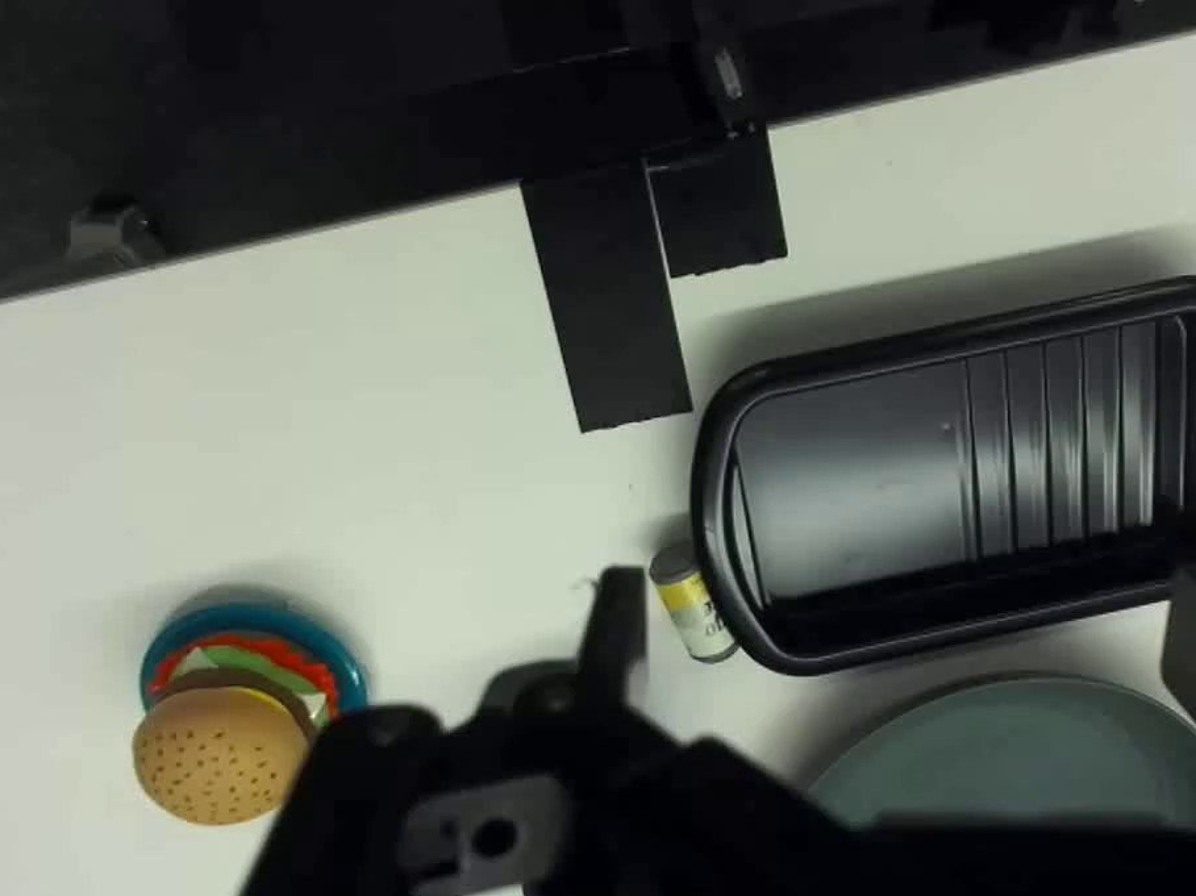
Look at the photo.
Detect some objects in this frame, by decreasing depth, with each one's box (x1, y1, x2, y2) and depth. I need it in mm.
blue plate: [139, 603, 367, 713], 434 mm
yellow battery: [649, 541, 737, 663], 425 mm
toy hamburger: [133, 603, 366, 825], 394 mm

